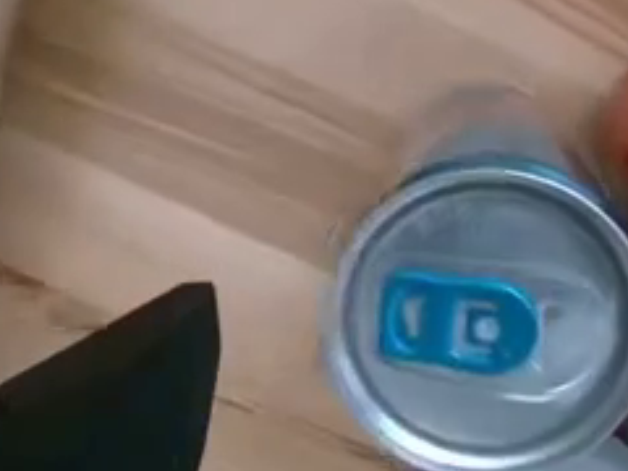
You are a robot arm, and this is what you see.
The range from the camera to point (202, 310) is 10.3 centimeters.
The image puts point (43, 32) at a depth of 27.3 centimeters.
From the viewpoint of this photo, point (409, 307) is 13.6 centimeters away.
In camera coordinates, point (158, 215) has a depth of 28.2 centimeters.
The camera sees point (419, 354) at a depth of 13.6 centimeters.
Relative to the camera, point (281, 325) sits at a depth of 28.5 centimeters.
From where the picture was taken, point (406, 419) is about 14.0 centimeters away.
